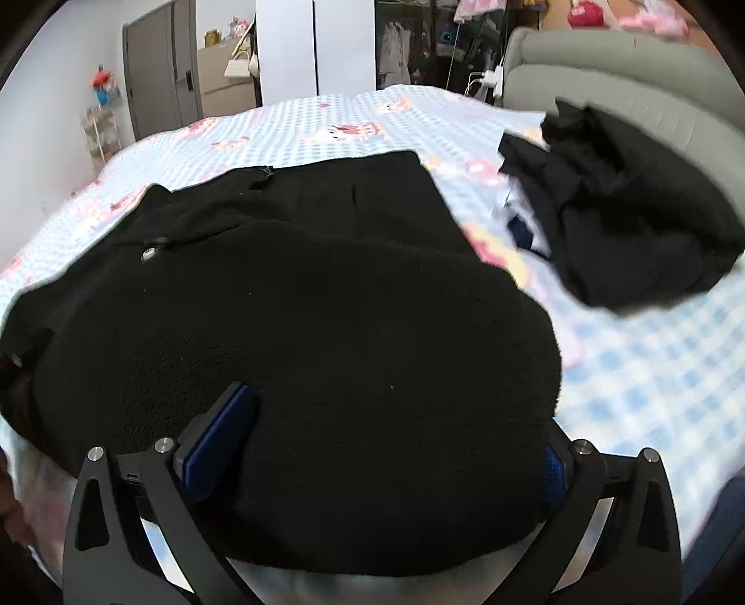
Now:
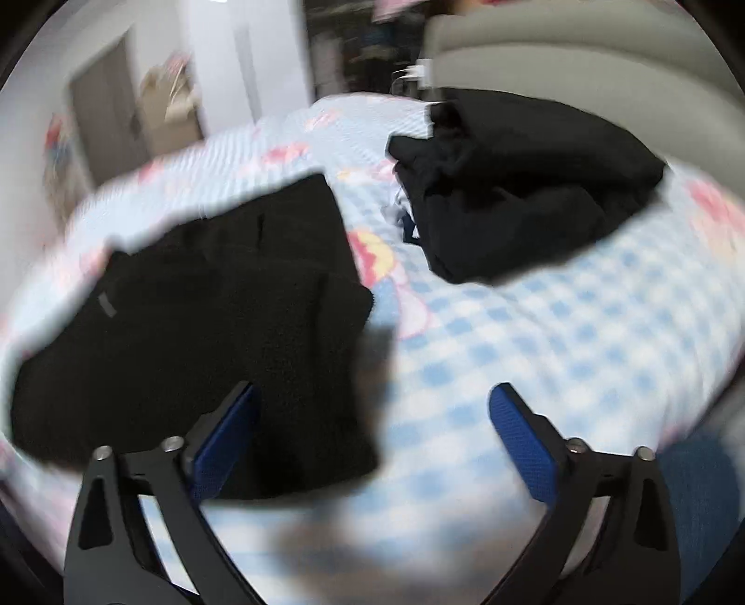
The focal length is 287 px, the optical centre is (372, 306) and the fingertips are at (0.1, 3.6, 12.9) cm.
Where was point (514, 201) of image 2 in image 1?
[650, 235]
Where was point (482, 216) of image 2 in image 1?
[621, 244]
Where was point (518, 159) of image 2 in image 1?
[666, 197]
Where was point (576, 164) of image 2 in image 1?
[696, 213]
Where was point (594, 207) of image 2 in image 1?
[699, 259]
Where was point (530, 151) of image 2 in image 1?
[675, 190]
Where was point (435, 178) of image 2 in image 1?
[575, 192]
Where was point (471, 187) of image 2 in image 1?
[611, 211]
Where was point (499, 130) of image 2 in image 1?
[648, 162]
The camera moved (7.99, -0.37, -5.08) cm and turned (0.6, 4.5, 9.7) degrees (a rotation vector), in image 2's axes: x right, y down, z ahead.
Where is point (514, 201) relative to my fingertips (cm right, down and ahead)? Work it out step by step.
Match in image 1: (650, 235)
Lens distortion: too large to triangulate
Estimated depth ≈ 19.6 cm
Right of the camera ≈ 11.3 cm
Down from the camera ≈ -8.3 cm
Offset = (right, down, depth) - fingertips = (11.3, -8.3, 19.6) - (0.1, 3.6, 12.9) = (11.2, -11.9, 6.7) cm
Between the fingers? no
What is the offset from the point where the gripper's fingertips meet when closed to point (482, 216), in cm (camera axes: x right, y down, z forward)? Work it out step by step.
Match in image 1: (621, 244)
Lens distortion: too large to triangulate
Estimated depth ≈ 20.8 cm
Right of the camera ≈ 8.7 cm
Down from the camera ≈ -7.1 cm
Offset = (right, down, depth) - fingertips = (8.7, -7.1, 20.8) - (0.1, 3.6, 12.9) = (8.6, -10.7, 7.9) cm
Between the fingers? no
